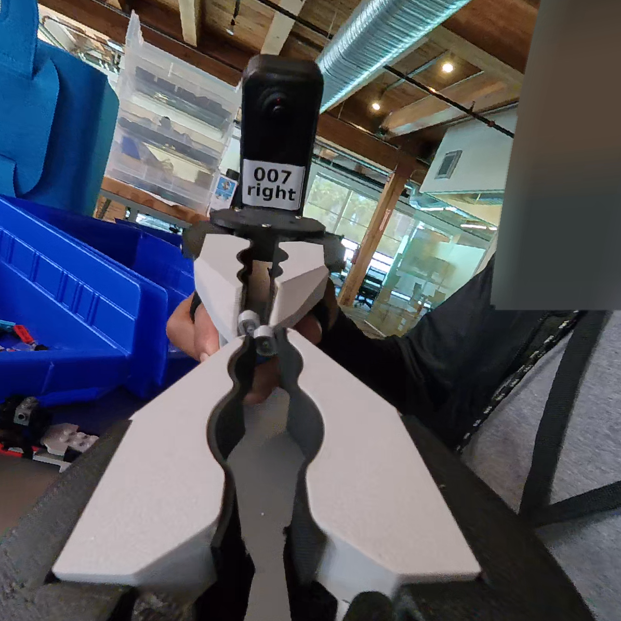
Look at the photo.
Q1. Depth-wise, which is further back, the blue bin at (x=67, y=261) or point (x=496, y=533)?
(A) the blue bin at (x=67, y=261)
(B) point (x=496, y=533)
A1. A

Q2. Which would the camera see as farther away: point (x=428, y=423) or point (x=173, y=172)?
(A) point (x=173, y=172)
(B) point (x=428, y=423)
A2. A

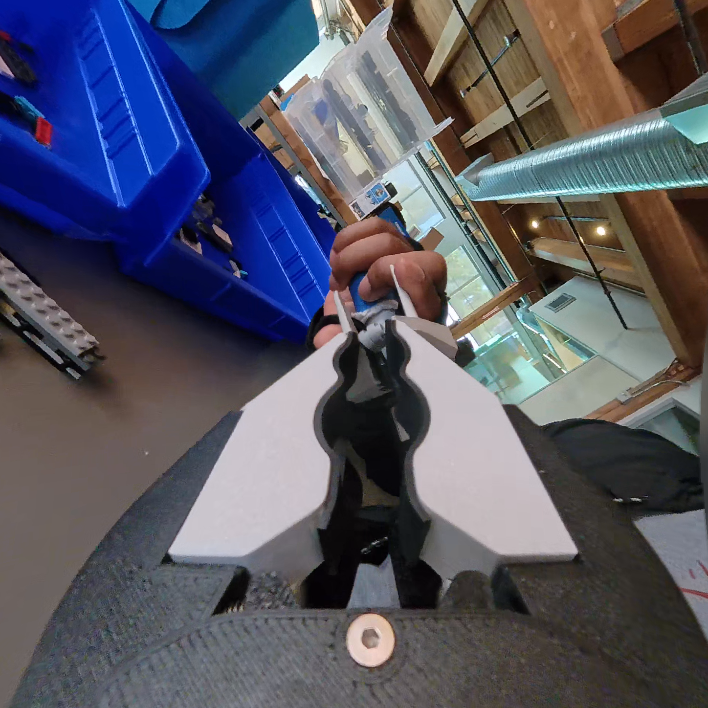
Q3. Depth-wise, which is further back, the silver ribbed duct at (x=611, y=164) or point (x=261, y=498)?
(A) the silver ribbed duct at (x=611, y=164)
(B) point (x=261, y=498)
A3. A

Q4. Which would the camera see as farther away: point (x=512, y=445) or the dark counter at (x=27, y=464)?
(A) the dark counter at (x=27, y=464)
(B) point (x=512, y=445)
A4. A

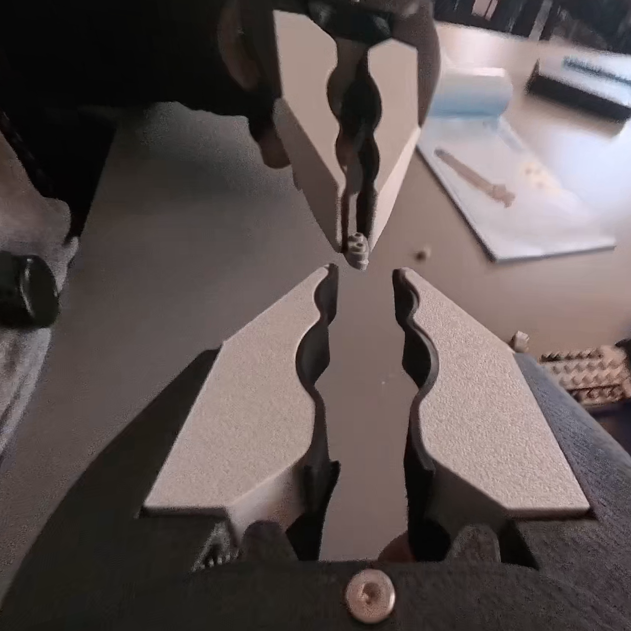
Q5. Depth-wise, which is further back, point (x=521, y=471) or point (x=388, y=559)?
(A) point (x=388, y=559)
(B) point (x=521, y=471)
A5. A

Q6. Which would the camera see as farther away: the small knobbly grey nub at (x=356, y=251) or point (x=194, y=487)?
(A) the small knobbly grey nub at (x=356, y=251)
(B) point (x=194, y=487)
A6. A

